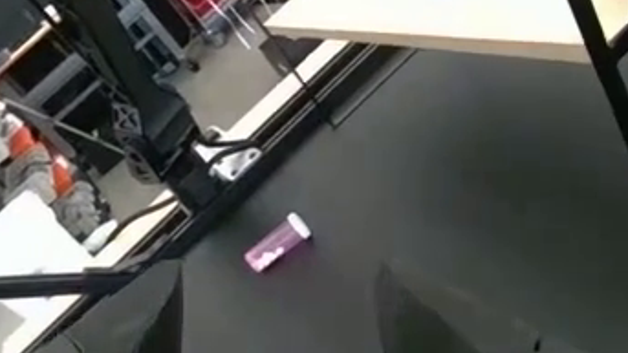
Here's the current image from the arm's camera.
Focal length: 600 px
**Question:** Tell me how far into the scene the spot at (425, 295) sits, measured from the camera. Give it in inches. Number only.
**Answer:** 3.5

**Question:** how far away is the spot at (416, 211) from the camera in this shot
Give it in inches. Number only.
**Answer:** 20.0

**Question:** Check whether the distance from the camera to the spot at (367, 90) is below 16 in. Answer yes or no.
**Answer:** no

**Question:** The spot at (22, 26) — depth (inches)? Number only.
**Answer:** 140.1

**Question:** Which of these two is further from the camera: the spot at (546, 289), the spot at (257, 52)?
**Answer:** spot at (257, 52)

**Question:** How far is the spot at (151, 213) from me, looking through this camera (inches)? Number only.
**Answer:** 30.9

